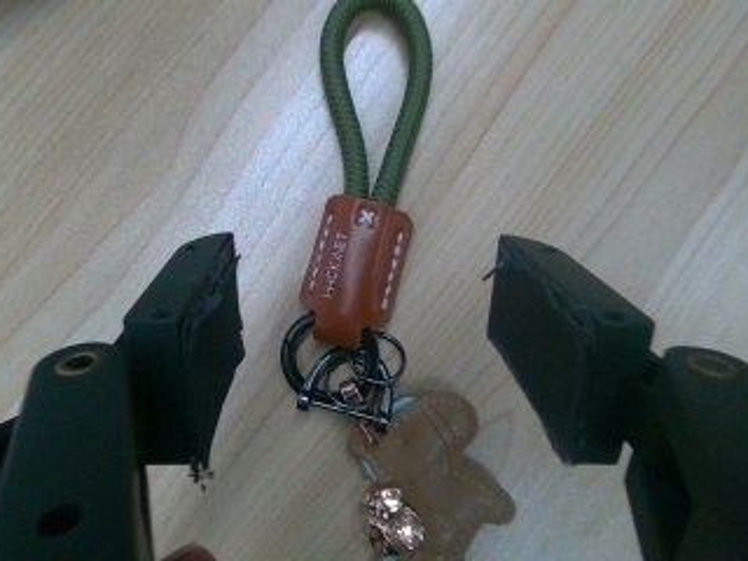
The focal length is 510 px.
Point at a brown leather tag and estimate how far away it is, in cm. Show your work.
Pixel: (349, 286)
Edge pixels: (336, 342), (371, 201)
Size in pixels = √((371 − 336)² + (342 − 201)²) = 145 px
Physical size ≈ 3.9 cm
Distance = focal length × physical size ÷ size in pixels = 510 × 3.9 ÷ 145 = 13.7 cm
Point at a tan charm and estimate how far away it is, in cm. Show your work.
Pixel: (393, 520)
Edge pixels: (368, 523), (416, 516)
Size in pixels = √((416 − 368)² + (523 − 516)²) = 49 px
Physical size ≈ 1.4 cm
Distance = focal length × physical size ÷ size in pixels = 510 × 1.4 ÷ 49 = 14.6 cm
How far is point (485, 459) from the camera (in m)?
0.14
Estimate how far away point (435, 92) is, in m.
0.15
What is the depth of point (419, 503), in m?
0.14
